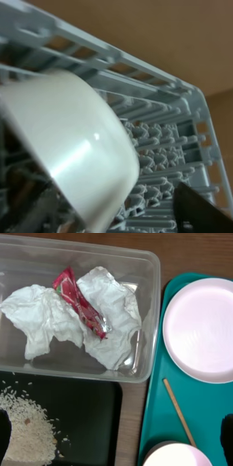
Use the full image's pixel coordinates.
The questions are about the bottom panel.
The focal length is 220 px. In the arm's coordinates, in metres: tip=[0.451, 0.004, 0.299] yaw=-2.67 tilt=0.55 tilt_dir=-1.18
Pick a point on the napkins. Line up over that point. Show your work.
Napkins: pixel (45, 323)
Going straight down, the gripper lands at: (108, 382)
Offset right in the picture: about -0.107 m
Offset up in the picture: about 0.095 m
Picture right, in the arm's axes = (cos(yaw), sin(yaw)) = (cos(-2.67), sin(-2.67)) = (-0.891, -0.454)
Picture up, in the arm's axes = (-sin(yaw), cos(yaw)) = (0.454, -0.891)
Move = offset right * picture right + offset up * picture up = -0.107 * (-0.891, -0.454) + 0.095 * (0.454, -0.891) = (0.138, -0.036) m
New position = tip + move = (0.451, 0.004) + (0.138, -0.036) = (0.589, -0.032) m
Length of the move = sqrt(0.138^2 + (-0.036)^2) = 0.143 m
Lined up to begin with (within 0.02 m)? 0.143 >= 0.02, so no
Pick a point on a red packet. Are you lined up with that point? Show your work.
Red packet: pixel (80, 301)
Going straight down, the gripper lands at: (108, 382)
Offset right in the picture: about -0.047 m
Offset up in the picture: about 0.128 m
Picture right, in the arm's axes = (cos(yaw), sin(yaw)) = (cos(-2.67), sin(-2.67)) = (-0.891, -0.454)
Picture up, in the arm's axes = (-sin(yaw), cos(yaw)) = (0.454, -0.891)
Move = offset right * picture right + offset up * picture up = -0.047 * (-0.891, -0.454) + 0.128 * (0.454, -0.891) = (0.100, -0.093) m
New position = tip + move = (0.451, 0.004) + (0.100, -0.093) = (0.551, -0.089) m
Length of the move = sqrt(0.100^2 + (-0.093)^2) = 0.137 m
Lined up (within 0.02 m)? 0.137 >= 0.02, so no
